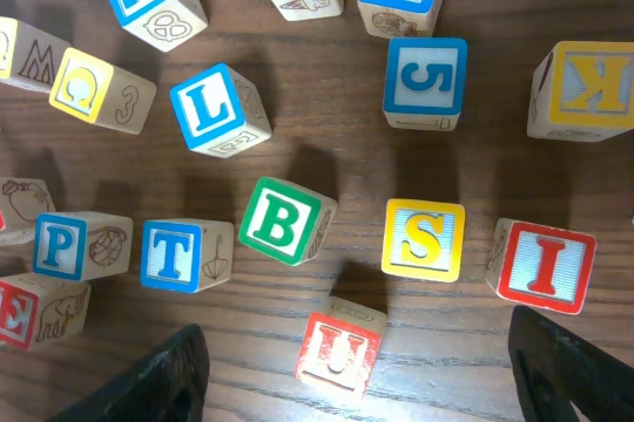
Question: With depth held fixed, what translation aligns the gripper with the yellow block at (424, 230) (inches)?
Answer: 1.2 inches right, then 0.1 inches up

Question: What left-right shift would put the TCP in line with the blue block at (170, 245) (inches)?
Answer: 3.1 inches left

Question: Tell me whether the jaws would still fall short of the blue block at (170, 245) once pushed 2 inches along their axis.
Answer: Yep

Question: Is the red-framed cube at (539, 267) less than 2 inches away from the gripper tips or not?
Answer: Nope

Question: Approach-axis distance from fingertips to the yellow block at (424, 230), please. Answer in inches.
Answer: 2.3 inches

